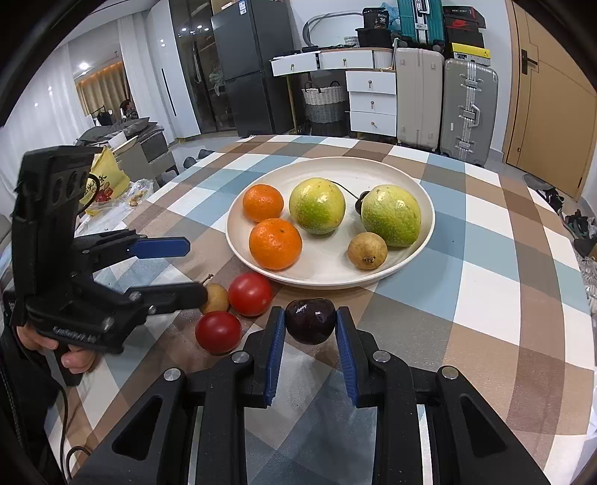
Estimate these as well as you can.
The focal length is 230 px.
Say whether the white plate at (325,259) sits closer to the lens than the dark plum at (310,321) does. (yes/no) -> no
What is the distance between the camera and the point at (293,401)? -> 0.120 meters
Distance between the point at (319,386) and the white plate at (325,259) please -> 0.102 meters
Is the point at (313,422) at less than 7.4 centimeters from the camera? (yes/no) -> no
